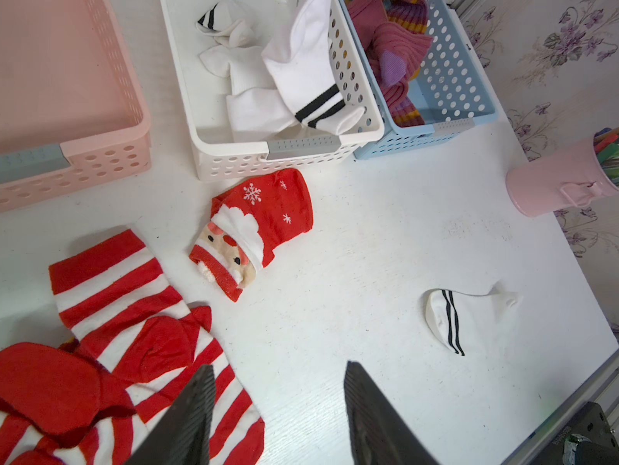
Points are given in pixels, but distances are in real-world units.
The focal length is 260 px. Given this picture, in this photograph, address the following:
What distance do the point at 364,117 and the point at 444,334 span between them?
279 millimetres

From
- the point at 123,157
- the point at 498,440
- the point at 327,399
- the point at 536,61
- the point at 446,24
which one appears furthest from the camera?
the point at 536,61

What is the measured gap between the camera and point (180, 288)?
249 millimetres

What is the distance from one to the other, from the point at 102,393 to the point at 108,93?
0.900 ft

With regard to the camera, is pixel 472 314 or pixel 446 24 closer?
pixel 472 314

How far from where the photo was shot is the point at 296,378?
0.276 meters

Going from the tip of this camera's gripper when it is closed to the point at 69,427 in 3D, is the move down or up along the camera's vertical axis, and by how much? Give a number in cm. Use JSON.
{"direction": "down", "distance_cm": 8.1}

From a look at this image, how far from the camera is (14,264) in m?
0.198

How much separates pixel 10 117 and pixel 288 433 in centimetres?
39.4

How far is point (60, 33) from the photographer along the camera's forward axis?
0.829 ft

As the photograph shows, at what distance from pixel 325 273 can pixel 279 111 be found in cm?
18.7

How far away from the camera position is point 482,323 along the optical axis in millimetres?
402

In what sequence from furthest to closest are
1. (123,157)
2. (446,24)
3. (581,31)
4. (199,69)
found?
(581,31), (446,24), (199,69), (123,157)

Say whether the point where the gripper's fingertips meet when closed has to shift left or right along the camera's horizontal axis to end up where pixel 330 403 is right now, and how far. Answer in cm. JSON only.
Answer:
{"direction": "right", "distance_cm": 3.1}

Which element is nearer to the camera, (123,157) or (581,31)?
(123,157)

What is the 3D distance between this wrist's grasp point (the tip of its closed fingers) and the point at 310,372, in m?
0.210

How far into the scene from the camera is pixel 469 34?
0.670 metres

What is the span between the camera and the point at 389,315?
0.343 m

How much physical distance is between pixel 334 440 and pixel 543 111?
71.6 cm

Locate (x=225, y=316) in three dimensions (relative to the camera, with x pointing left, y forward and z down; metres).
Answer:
(0.087, 0.261, 0.080)

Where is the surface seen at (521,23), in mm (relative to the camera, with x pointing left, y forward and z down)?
(-440, 594, -411)

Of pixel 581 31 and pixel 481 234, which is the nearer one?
pixel 481 234

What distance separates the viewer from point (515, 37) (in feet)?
1.988

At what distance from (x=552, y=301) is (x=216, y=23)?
0.662 metres

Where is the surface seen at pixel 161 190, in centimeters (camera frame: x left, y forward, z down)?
(15.9, 26.3, -4.2)

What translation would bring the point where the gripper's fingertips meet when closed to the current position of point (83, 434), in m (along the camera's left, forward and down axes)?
(0.154, 0.078, 0.088)

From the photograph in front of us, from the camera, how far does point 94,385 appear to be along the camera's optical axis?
177mm
